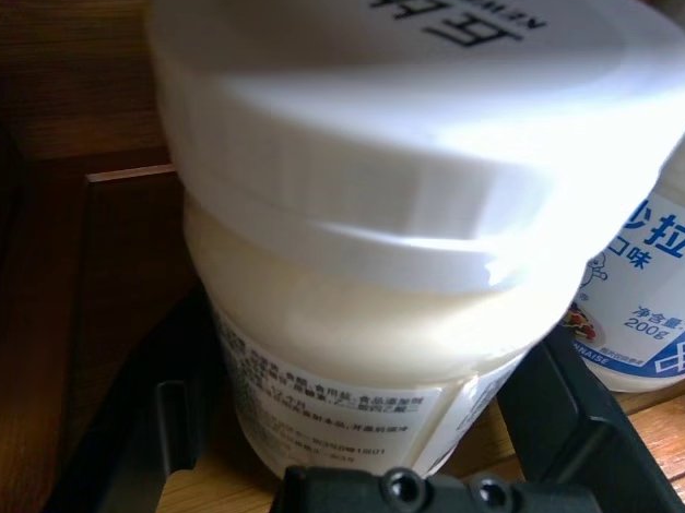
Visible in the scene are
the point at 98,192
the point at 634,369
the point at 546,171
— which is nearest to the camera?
the point at 546,171

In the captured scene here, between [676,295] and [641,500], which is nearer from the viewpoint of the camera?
[641,500]

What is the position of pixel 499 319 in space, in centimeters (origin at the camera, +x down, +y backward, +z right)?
(0.8, -5.6, 2.1)

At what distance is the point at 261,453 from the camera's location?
0.085 meters

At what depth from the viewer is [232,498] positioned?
0.311 feet

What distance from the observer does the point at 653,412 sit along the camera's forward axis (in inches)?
4.91

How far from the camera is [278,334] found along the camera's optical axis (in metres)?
0.056

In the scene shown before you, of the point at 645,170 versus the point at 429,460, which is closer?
the point at 645,170

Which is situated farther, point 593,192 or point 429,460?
point 429,460

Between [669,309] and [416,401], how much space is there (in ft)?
0.253

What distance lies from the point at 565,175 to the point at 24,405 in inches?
5.16

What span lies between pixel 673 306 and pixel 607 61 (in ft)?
0.251

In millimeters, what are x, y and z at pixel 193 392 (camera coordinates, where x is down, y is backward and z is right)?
(22, -70, -24)

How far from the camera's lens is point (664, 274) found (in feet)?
0.314

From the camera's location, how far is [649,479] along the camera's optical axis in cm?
6.3

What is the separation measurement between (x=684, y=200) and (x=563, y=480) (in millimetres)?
60

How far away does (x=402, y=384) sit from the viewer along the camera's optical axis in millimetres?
57

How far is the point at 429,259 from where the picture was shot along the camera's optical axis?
0.163 ft

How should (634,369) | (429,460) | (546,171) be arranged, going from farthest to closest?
(634,369) → (429,460) → (546,171)

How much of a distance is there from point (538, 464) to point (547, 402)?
1.2cm

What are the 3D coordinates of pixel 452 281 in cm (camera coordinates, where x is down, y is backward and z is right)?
(0.3, -5.2, 1.3)

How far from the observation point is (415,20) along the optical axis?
0.172 feet

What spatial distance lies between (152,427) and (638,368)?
0.390ft
